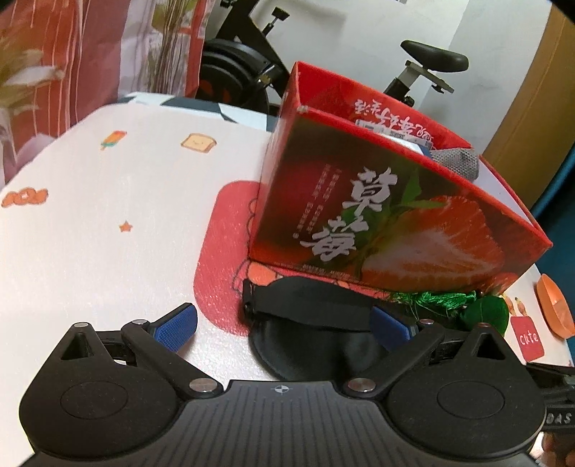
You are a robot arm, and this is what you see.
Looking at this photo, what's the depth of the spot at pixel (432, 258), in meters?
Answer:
about 0.201 m
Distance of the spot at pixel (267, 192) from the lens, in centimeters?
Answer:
about 17.1 cm
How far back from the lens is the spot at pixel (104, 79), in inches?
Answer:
about 11.6 in
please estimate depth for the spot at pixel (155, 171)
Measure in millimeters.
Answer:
about 255 mm
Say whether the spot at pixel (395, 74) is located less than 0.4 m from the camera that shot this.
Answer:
no
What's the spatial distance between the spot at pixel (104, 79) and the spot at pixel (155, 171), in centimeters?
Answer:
about 23.7 cm
